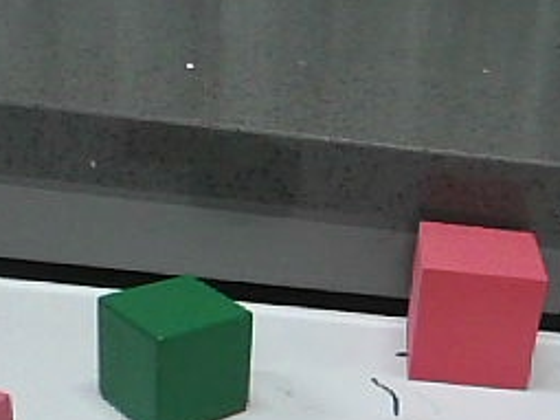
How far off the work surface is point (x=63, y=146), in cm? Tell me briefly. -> Its height is 7.4 centimeters.
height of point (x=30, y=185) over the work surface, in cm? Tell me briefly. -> It's 5.1 centimeters up.
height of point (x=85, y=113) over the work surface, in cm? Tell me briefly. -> Its height is 9.3 centimeters.
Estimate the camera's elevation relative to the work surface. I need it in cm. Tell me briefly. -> The camera is at 25.5 centimeters.
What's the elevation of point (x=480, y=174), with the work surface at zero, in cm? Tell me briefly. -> It's 8.6 centimeters up.
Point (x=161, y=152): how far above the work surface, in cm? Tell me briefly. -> Its height is 7.7 centimeters.
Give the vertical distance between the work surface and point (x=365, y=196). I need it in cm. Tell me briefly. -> Its height is 6.6 centimeters.
